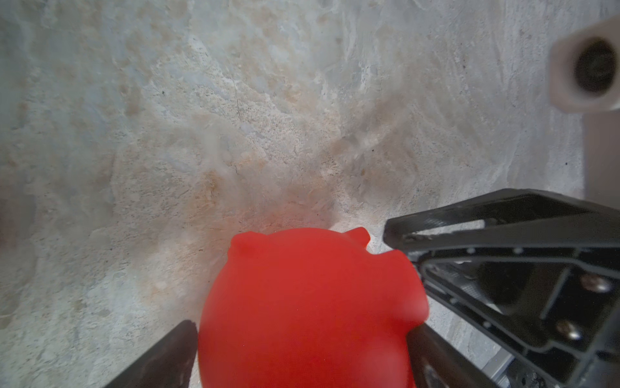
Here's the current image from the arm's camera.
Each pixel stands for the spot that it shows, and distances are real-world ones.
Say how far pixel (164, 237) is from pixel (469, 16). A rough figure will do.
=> 30 cm
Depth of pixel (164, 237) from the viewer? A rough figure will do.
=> 13 cm
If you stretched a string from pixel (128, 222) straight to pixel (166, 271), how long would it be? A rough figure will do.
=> 3 cm
